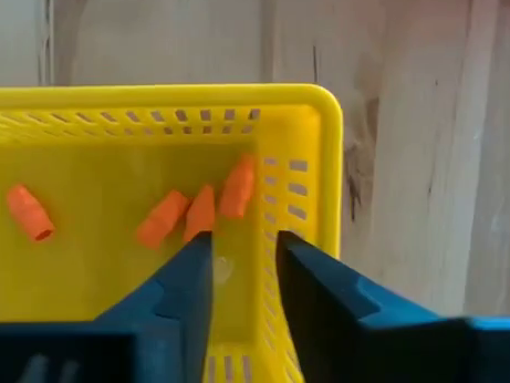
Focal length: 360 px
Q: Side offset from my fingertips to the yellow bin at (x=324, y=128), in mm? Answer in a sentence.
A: I need to move sideways to line up with the yellow bin at (x=324, y=128), and the move is 17 mm to the right.
